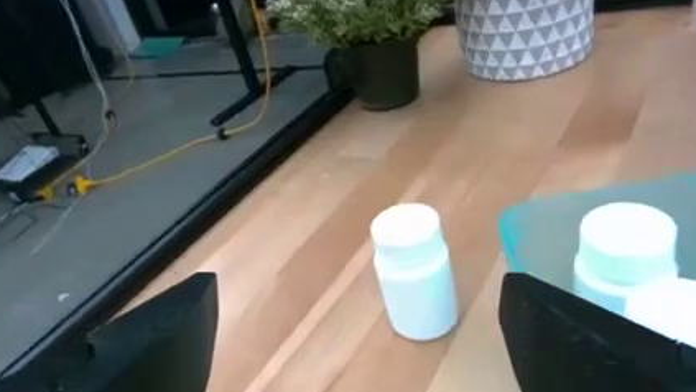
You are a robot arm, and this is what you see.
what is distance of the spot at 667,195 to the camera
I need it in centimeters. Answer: 27.1 centimeters
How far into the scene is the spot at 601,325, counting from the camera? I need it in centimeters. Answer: 8.2 centimeters
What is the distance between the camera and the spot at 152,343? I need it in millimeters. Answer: 72 millimeters
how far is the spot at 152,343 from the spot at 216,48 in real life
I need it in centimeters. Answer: 438.6 centimeters
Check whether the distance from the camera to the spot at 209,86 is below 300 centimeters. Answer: no
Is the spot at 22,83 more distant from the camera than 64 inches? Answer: yes
